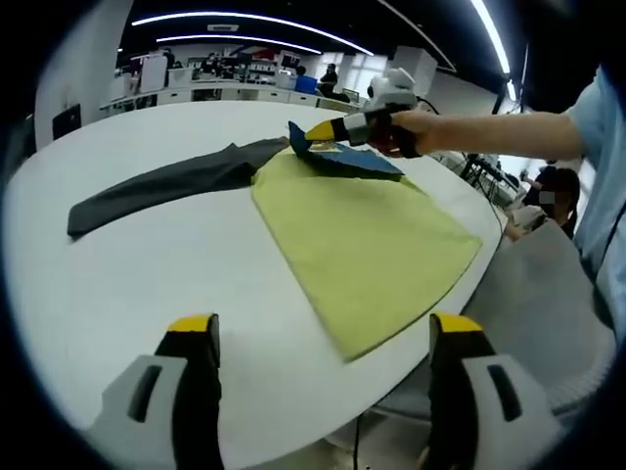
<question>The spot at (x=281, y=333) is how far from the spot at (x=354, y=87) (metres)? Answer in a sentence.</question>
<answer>In the real scene, the spot at (x=354, y=87) and the spot at (x=281, y=333) are separated by 6.285 m, point to point.</answer>
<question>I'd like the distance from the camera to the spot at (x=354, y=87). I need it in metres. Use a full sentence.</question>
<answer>The distance between the camera and the spot at (x=354, y=87) comes out to 4.781 m.</answer>
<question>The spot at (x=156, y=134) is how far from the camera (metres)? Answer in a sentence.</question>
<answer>The picture puts the spot at (x=156, y=134) at a depth of 0.374 m.</answer>
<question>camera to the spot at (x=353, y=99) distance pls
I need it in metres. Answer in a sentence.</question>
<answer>The spot at (x=353, y=99) appears at a camera distance of 3.582 m.</answer>
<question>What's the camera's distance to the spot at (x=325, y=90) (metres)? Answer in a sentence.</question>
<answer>Looking through the camera, the spot at (x=325, y=90) is about 2.559 m away.</answer>
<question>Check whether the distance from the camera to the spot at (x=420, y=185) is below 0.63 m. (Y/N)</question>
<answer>Y.</answer>
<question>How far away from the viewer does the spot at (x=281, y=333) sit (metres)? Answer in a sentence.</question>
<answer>From the lens, the spot at (x=281, y=333) is about 0.136 m away.</answer>
